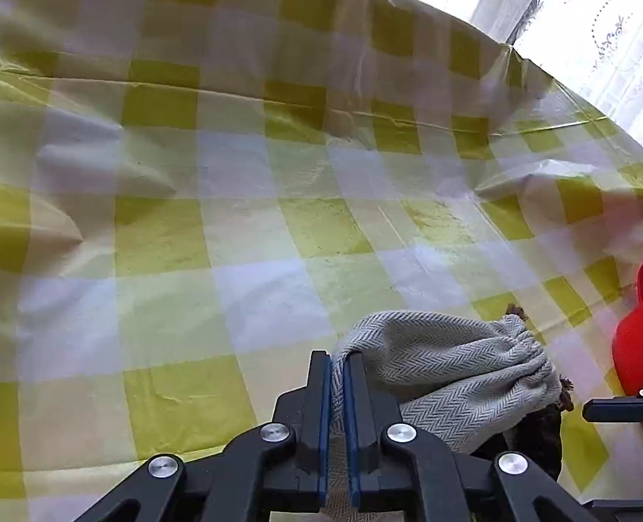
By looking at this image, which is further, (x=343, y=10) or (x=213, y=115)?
(x=343, y=10)

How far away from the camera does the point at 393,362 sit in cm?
12.8

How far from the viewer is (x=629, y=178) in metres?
0.33

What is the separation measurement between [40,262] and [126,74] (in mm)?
148

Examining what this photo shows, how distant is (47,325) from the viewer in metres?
0.14

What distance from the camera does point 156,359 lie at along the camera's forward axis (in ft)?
0.51

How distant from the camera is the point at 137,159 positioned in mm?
211

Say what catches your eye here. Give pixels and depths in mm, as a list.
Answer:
- grey herringbone drawstring pouch (448, 382): 137 mm
- yellow-and-white checked tablecloth (198, 224): 218 mm

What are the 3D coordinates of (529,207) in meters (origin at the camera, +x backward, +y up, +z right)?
(-0.368, 0.063, 0.239)

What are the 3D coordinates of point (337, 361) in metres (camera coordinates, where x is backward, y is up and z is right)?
(-0.120, -0.034, 0.005)

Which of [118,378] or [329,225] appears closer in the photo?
[118,378]

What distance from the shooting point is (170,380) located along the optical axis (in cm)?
15.0

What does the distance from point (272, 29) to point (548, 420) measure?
13.75 inches

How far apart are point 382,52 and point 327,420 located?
1.132 feet

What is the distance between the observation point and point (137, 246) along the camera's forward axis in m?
0.19

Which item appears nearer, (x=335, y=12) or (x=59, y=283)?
(x=59, y=283)

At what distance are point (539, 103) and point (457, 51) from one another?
0.548 feet

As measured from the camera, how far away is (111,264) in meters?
0.18
